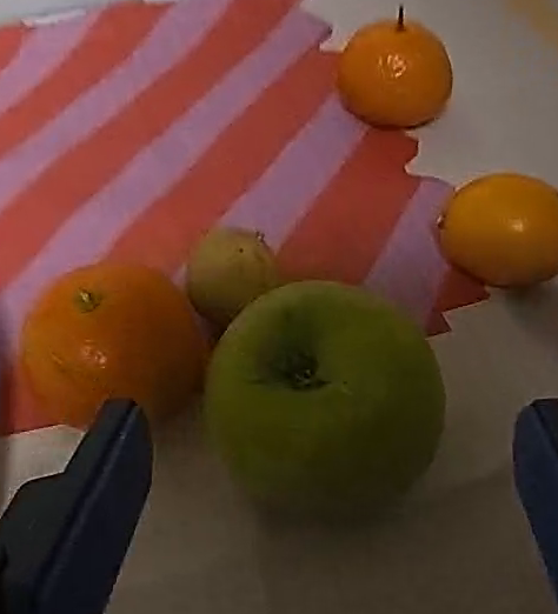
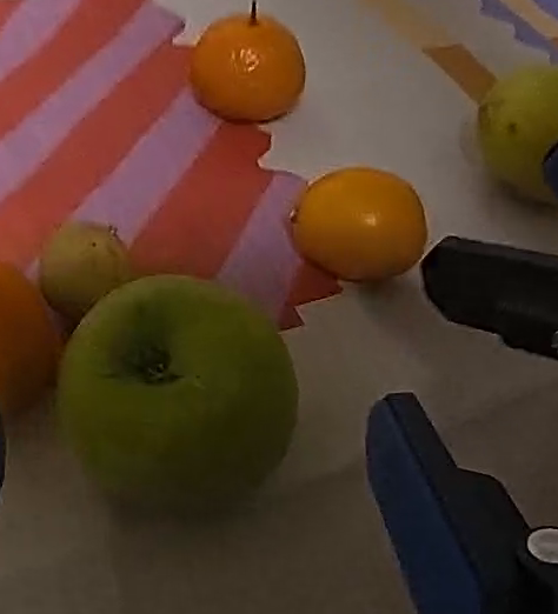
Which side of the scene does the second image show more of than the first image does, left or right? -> Right.
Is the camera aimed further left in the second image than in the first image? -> No.
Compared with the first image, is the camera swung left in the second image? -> No.
